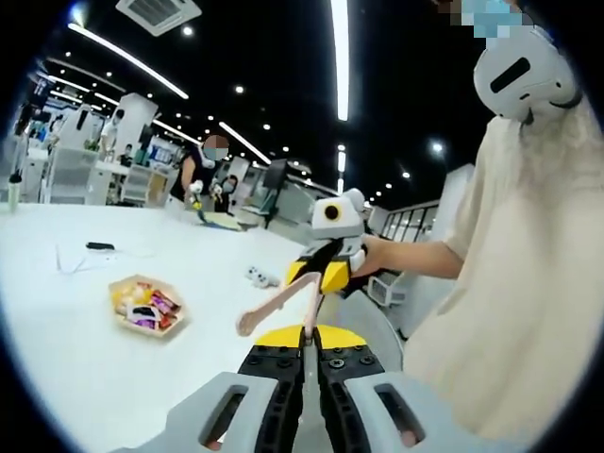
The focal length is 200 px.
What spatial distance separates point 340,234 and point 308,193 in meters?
5.563

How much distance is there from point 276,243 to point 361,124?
103.48 inches

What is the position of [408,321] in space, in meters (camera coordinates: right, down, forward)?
(1.409, 1.241, 2.288)

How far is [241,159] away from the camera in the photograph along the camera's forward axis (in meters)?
5.196

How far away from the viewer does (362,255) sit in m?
0.261

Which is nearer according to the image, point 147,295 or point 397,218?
point 147,295

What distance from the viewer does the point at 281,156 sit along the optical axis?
5.213 meters

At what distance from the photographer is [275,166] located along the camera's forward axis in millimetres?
2256

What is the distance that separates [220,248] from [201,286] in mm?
428

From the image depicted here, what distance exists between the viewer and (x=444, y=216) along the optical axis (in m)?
2.337

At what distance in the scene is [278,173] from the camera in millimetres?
2165

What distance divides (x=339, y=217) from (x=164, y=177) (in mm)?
4359

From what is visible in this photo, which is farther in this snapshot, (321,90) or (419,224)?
(419,224)

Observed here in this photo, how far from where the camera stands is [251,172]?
17.690 ft

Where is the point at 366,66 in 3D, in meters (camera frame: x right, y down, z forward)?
(0.720, -1.940, 1.682)

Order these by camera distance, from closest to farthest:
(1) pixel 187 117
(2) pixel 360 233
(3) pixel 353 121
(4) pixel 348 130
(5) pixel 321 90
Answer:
(2) pixel 360 233 → (5) pixel 321 90 → (3) pixel 353 121 → (4) pixel 348 130 → (1) pixel 187 117

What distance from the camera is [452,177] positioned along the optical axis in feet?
7.717
